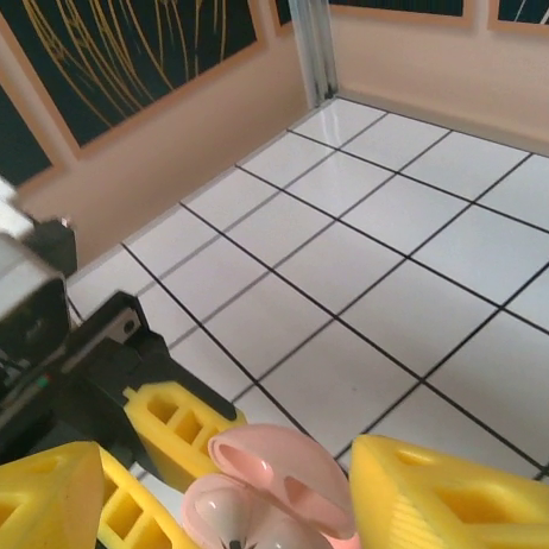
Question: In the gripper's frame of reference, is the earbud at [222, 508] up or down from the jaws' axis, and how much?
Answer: 4 cm down

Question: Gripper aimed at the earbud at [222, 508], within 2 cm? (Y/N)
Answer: N

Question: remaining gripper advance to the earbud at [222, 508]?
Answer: 2 cm

